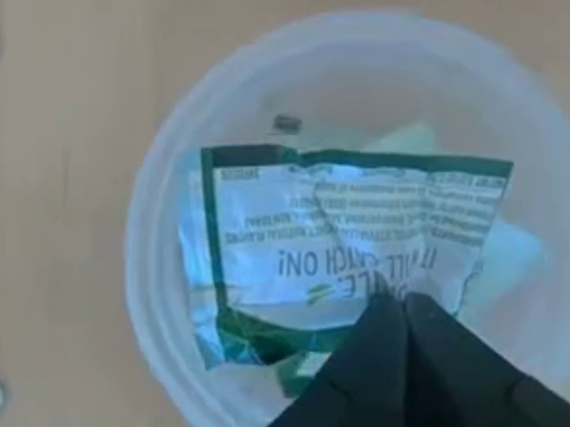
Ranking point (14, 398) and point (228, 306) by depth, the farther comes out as point (14, 398).
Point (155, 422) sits 7 inches from the camera.
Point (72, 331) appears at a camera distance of 7 inches.
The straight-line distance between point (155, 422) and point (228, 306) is 4 inches.
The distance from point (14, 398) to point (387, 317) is 5 inches.
